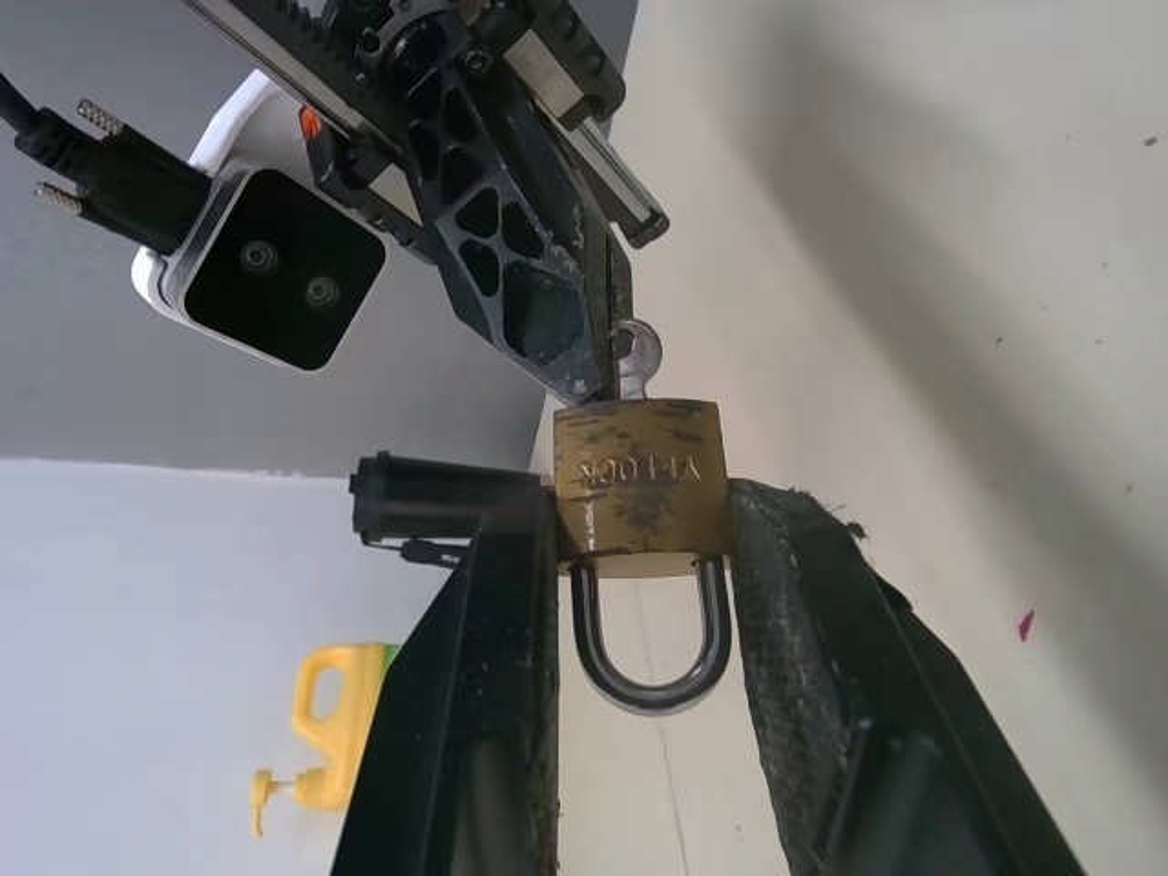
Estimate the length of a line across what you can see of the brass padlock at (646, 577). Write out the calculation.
Actual size ≈ 4.3 cm
Edges: (637, 399), (654, 713)
Size in the image = √((654 - 637)² + (713 - 399)²) = 314 px
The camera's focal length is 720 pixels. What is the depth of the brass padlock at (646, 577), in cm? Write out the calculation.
Depth = focal length · actual size / size in the image = 720 · 4.3 / 314 = 9.9 cm
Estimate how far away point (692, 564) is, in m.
0.10
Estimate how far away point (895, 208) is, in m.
0.20
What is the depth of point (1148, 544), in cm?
11.9
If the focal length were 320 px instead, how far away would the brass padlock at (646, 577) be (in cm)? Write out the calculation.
Depth = focal length · actual size / size in the image = 320 · 4.3 / 314 = 4.4 cm
